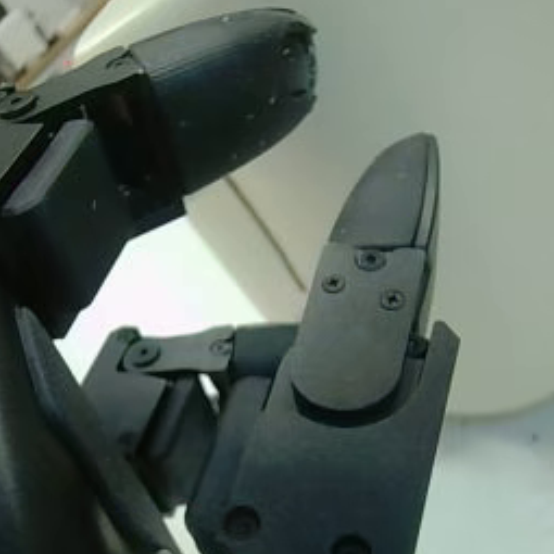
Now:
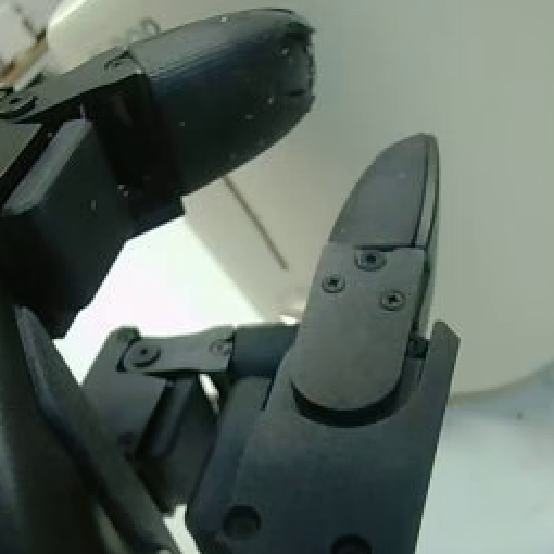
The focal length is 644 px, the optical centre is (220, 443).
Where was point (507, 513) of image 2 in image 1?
[522, 535]
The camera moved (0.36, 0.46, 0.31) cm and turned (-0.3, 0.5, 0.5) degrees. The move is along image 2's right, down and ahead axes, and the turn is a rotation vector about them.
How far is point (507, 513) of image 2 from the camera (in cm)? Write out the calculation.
Same point in image 1: (522, 535)
Lens distortion: small
Without the rotation = (522, 535) rotated by (0.3, -0.5, -0.5) degrees = (516, 529)
Parallax in y = 529 - 513 = 16 px
Pixels from centre = 529 - 443 = 86 px
Depth = (focal length * move down - pixels from centre * move ahead) / parallax = (644 * 0.46 - 86 * 0.31) / 16 = (296.24 - 26.66) / 16 = 269.58 / 16 = 16.8 cm
